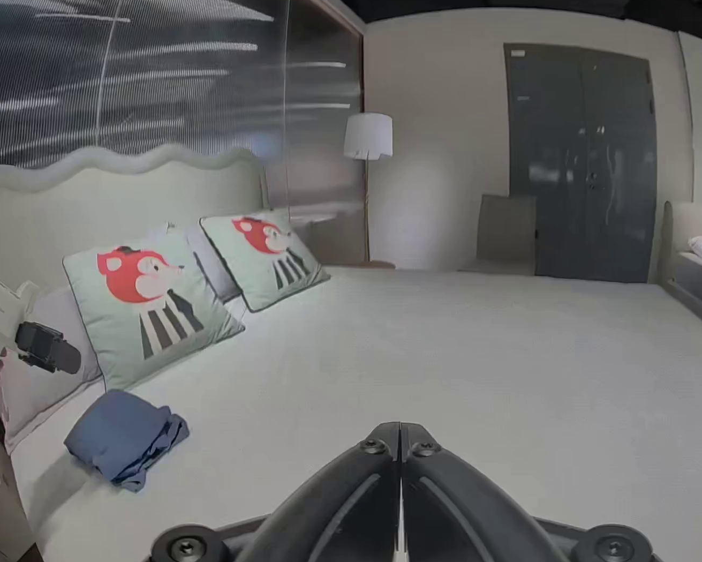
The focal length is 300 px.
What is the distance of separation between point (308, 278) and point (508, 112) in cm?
232.7

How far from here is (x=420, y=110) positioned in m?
2.502

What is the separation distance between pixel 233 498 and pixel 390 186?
278.8cm

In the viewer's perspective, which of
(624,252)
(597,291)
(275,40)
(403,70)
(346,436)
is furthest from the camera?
(403,70)

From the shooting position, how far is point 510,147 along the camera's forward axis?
2.248 meters

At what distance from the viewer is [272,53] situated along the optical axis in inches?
63.26

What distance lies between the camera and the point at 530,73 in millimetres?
1965

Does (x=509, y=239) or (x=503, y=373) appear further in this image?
(x=509, y=239)

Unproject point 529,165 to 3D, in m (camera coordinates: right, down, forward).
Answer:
(1.506, -1.036, 2.216)

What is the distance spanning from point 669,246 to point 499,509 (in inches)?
122.80

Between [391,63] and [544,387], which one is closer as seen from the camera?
[544,387]

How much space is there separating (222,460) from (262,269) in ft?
2.453

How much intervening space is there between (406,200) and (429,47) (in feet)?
5.128

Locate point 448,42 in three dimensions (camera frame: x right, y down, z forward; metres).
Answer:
(0.793, -2.268, 2.203)

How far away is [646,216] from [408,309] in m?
2.674

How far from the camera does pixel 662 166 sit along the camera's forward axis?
1579mm

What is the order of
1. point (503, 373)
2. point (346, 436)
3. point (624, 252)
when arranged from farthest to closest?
1. point (624, 252)
2. point (503, 373)
3. point (346, 436)

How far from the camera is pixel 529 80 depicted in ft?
6.529

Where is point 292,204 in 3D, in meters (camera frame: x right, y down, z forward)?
(-0.404, -0.505, 1.999)

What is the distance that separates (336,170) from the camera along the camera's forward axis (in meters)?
2.447

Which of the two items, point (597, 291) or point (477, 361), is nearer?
point (477, 361)

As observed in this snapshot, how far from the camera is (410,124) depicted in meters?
2.575

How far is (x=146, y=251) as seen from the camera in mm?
743
